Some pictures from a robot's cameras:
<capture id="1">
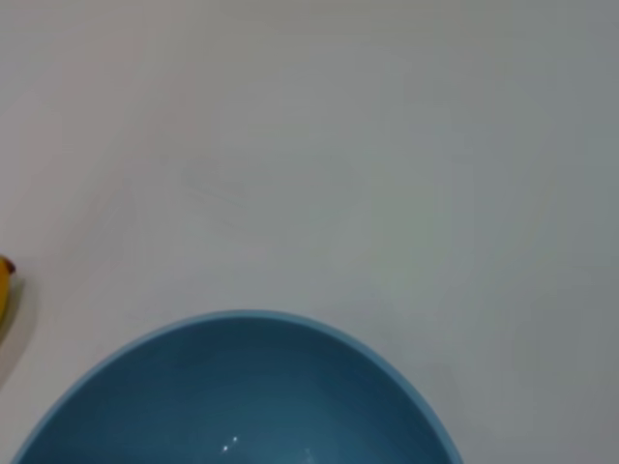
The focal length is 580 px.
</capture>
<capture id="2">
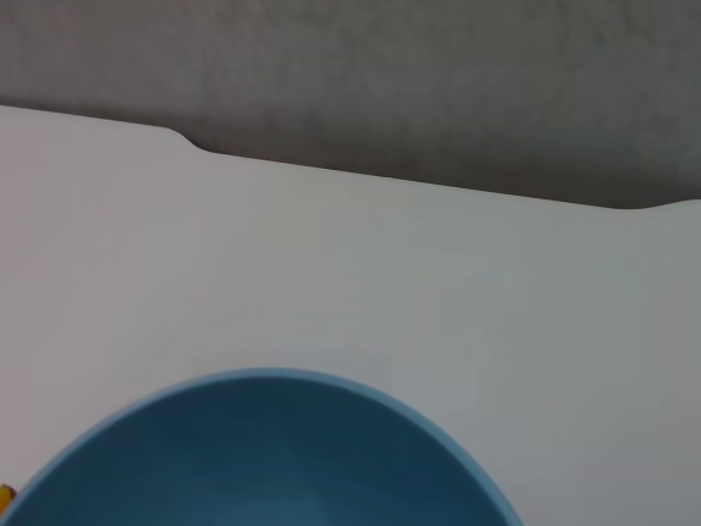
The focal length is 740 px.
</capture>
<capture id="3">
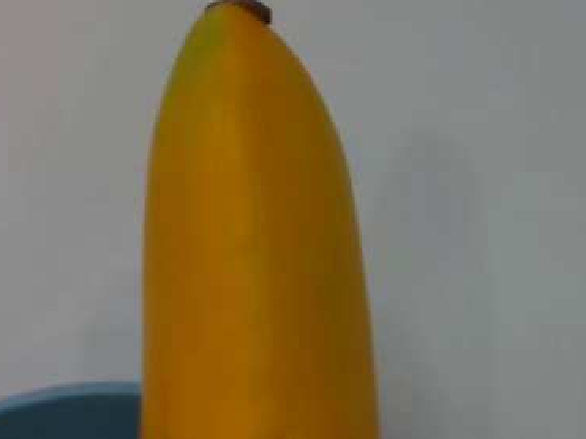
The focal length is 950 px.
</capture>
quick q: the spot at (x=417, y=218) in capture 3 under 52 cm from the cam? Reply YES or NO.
YES

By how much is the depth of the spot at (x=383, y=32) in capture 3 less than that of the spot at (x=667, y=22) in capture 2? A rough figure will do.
7 cm

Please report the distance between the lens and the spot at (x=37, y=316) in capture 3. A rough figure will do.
31 cm

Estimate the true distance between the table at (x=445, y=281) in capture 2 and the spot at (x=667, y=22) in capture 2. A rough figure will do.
20 cm

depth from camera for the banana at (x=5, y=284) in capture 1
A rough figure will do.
31 cm

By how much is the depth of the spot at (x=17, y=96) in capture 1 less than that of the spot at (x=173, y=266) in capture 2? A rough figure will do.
7 cm

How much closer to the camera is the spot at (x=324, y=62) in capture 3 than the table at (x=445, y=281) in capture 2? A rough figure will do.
9 cm

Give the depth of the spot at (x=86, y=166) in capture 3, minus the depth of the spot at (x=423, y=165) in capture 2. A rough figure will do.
-22 cm

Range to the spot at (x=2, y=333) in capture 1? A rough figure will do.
31 cm

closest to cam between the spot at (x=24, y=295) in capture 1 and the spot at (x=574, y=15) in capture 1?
the spot at (x=24, y=295) in capture 1

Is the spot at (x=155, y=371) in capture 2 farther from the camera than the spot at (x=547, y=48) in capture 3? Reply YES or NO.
YES

